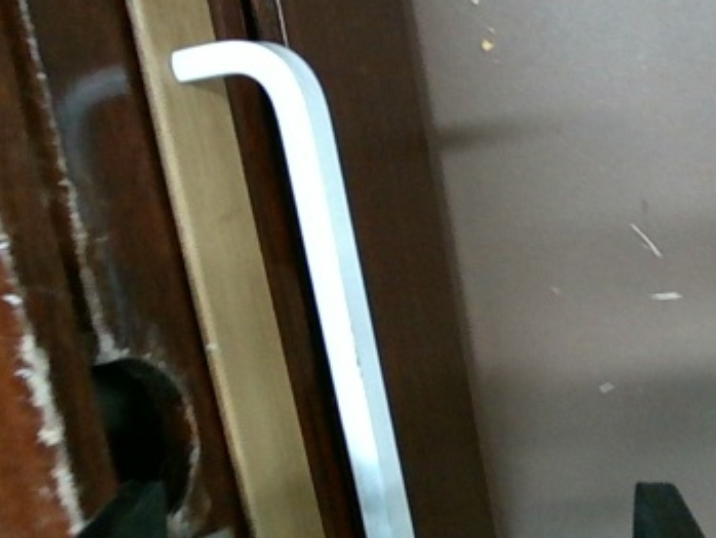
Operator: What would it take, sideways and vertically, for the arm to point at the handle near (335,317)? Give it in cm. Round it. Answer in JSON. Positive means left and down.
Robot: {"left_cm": 2, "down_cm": -3}
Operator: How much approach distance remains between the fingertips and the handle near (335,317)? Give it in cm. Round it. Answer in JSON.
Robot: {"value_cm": 2}
